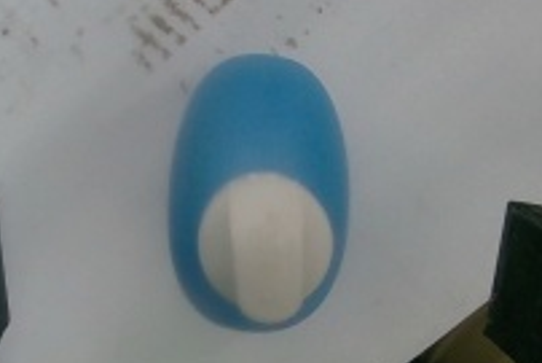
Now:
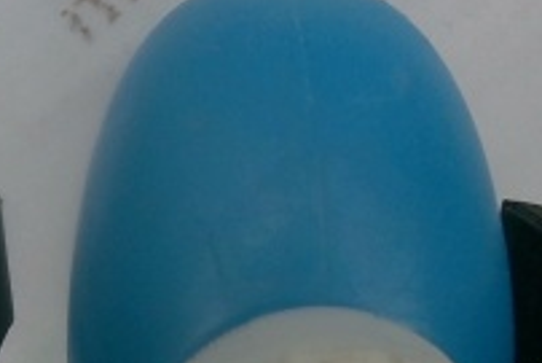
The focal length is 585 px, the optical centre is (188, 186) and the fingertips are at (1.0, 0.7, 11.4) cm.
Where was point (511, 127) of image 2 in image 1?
[441, 141]
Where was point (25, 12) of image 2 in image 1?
[108, 51]
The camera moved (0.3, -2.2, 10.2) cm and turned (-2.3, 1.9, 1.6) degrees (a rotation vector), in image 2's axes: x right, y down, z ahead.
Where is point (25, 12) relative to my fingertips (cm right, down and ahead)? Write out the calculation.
In image 1: (108, 51)
Lens distortion: small
Corrected for the turn = (108, 51) rotated by (2.3, -1.9, -1.6) degrees = (83, 28)
Shift in x = 83 − 25 = 58 px
Pixels from centre = 83 − 188 = -105 px
Depth = (focal length × move right − pixels from centre × move ahead) / shift = (585 × 0.3 − (-105) × 10.2) / 58 = (175.5 − (-1071)) / 58 = 1246.5 / 58 = 21.5 cm
Right of the camera = (x − centre x) × depth / focal length = (25 − 188) × 21.5 / 585 = -6.0 cm
Down from the camera = (y − centre y) × depth / focal length = (12 − 186) × 21.5 / 585 = -6.4 cm
From the fingertips = (right, down, depth) − fingertips = (-6.0, -6.4, 21.5) − (1.0, 0.7, 11.4) = (-7.0, -7.1, 10.1) cm
Would closing now pinch that exact spot? no
